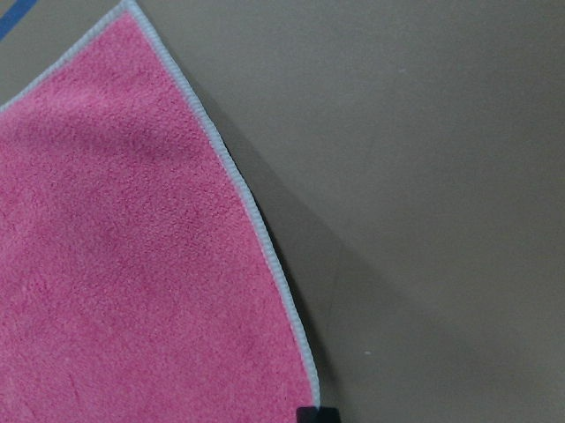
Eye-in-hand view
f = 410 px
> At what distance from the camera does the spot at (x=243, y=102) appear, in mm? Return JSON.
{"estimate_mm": 206}
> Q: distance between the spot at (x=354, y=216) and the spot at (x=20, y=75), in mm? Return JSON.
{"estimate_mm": 210}
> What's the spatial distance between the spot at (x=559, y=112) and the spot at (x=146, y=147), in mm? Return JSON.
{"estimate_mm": 194}
